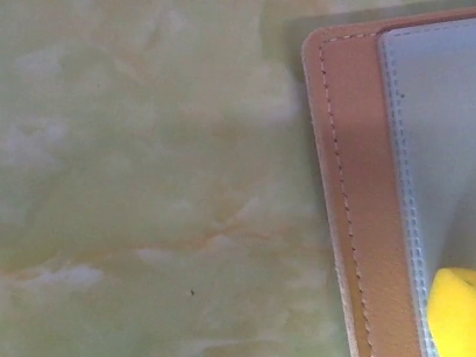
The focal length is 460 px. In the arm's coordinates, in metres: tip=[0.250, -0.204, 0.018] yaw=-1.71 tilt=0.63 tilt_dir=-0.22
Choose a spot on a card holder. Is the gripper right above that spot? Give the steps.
Card holder: at (403, 90)
Where the gripper would land: (199, 256)
Error right in the picture ~ 0.044 m
Error up in the picture ~ 0.037 m
Picture right, in the arm's axes = (cos(yaw), sin(yaw)) = (cos(-1.71), sin(-1.71)) = (-0.139, -0.990)
Picture up, in the arm's axes = (-sin(yaw), cos(yaw)) = (0.990, -0.139)
Move = error right * picture right + error up * picture up = 0.044 * (-0.139, -0.990) + 0.037 * (0.990, -0.139) = (0.031, -0.049) m
Goal = tip + move = (0.250, -0.204) + (0.031, -0.049) = (0.281, -0.253) m
Length of the move = sqrt(0.031**2 + (-0.049)**2) = 0.058 m
Lined up (within 0.02 m)? 0.058 >= 0.02, so no
